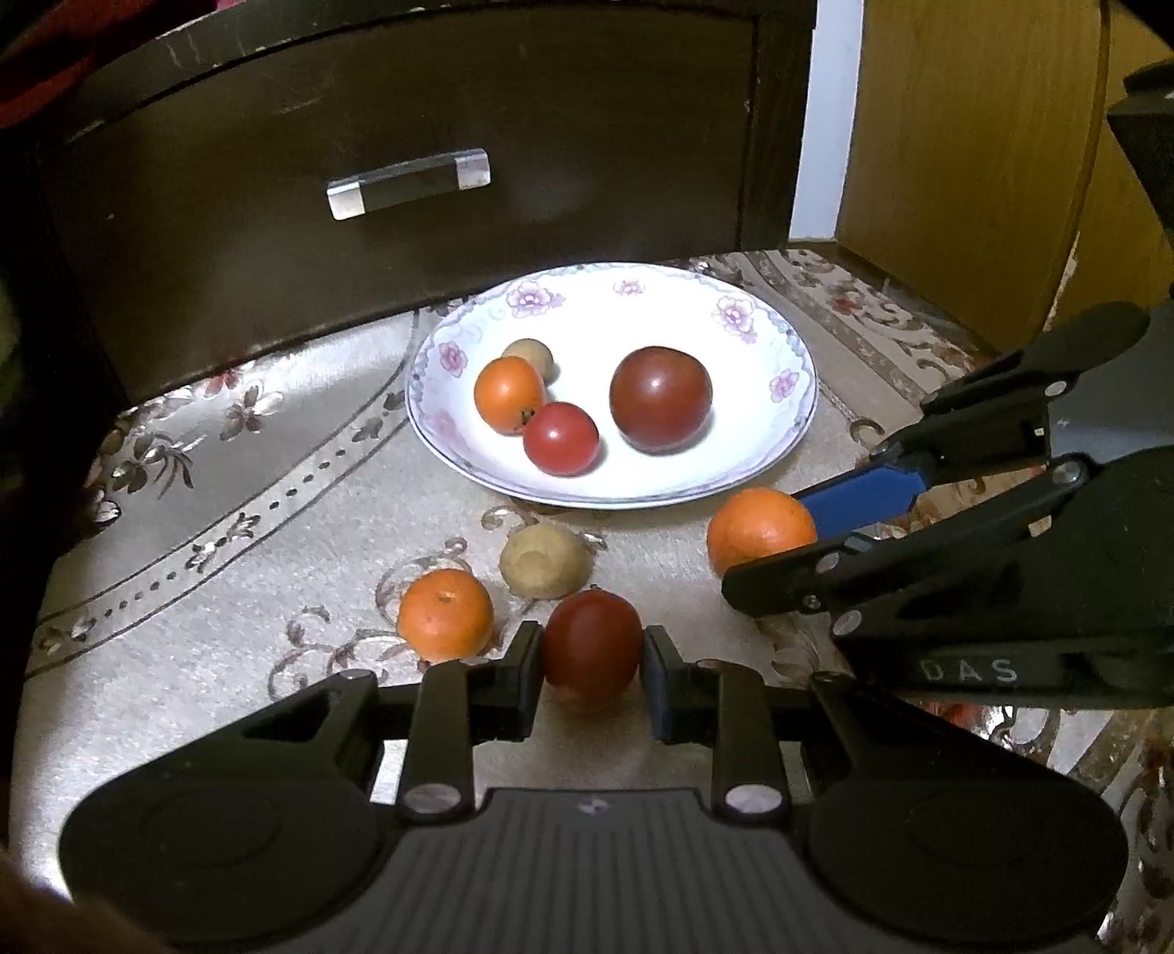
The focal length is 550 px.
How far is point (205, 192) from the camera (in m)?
0.204
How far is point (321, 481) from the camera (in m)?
0.228
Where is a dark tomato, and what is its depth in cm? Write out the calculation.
Location: (591, 646)
Edge pixels: (571, 700), (613, 594)
Span in pixels = √((613 - 571)² + (700 - 594)²) = 114 px
Physical span ≈ 3.1 cm
Distance = focal length · physical span / span in pixels = 550 · 3.1 / 114 = 15.0 cm
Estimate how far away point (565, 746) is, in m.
0.153
